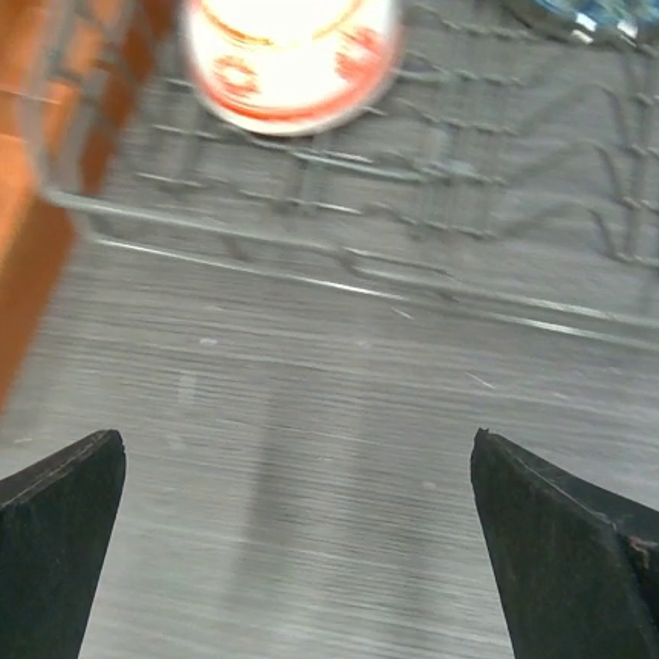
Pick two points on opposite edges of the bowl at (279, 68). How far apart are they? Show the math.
Real size ≈ 10.3 cm
Edges: (188, 68), (395, 68)
Apparent size = 395 − 188 = 207 px
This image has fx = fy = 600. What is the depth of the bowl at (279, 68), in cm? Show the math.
Distance = focal length × real size / apparent size = 600 × 10.3 / 207 = 29.9 cm
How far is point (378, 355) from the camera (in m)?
0.28
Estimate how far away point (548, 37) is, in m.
0.31
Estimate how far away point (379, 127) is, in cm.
31.0
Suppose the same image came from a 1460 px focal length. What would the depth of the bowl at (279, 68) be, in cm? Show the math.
Distance = focal length × real size / apparent size = 1460 × 10.3 / 207 = 72.6 cm
